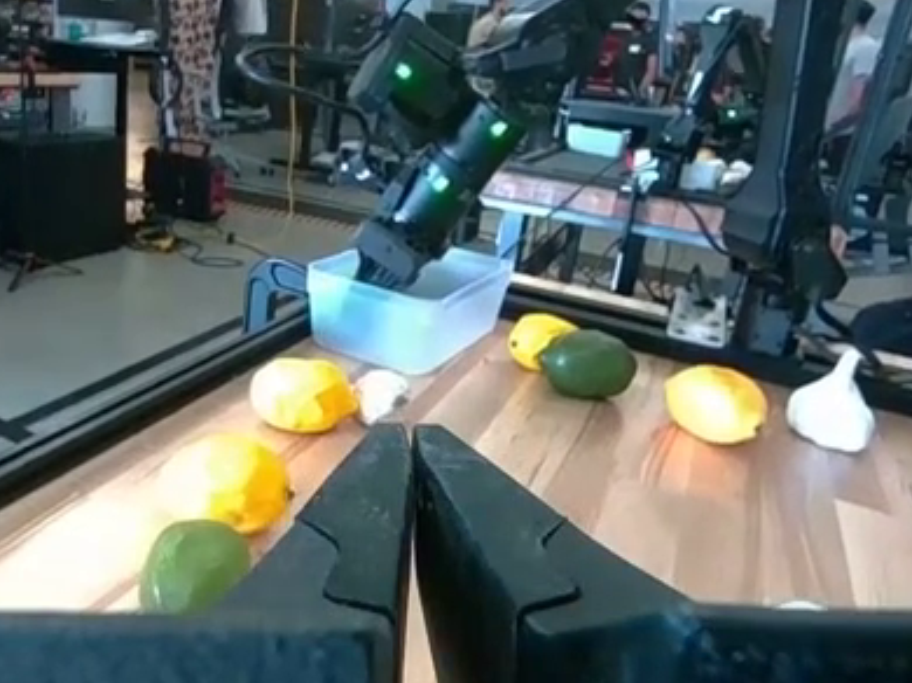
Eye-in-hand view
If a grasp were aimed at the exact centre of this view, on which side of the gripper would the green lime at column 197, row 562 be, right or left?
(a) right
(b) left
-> b
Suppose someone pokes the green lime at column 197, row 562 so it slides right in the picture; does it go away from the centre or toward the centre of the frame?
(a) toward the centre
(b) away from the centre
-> a
